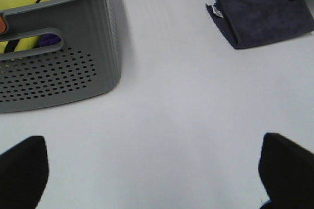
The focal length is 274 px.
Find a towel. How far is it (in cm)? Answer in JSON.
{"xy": [263, 10], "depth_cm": 52.7}
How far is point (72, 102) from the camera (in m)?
0.435
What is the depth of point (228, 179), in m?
0.347
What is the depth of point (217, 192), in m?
0.338
